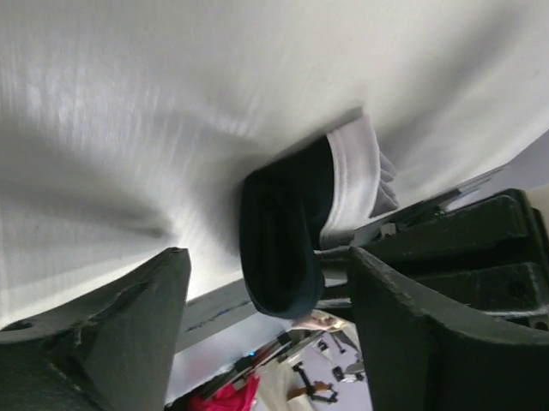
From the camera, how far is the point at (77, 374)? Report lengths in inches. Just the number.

2.6

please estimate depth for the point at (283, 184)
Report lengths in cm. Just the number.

14.8

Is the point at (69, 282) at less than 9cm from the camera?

no

